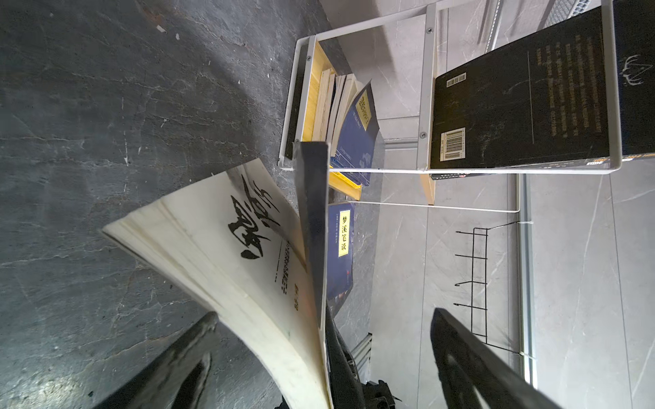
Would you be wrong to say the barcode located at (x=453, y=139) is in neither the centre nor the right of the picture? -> Yes
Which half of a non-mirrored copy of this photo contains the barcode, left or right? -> Right
